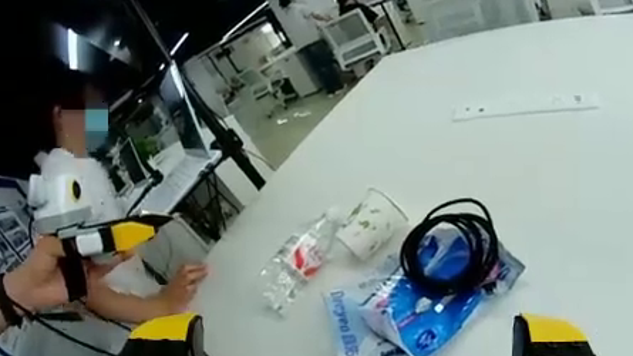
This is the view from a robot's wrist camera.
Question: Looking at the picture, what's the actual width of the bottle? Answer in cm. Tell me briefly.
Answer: Around 6.0 centimetres, I'd say.

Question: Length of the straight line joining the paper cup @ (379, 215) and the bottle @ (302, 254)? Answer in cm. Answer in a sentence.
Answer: It's about 11.9 centimetres.

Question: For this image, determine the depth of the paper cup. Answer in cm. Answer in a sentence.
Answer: I'd estimate 37.3 centimetres.

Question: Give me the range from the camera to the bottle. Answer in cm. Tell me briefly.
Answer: About 40.0 centimetres from the camera.

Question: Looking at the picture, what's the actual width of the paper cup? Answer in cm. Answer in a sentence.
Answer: That'd be about 7.8 centimetres.

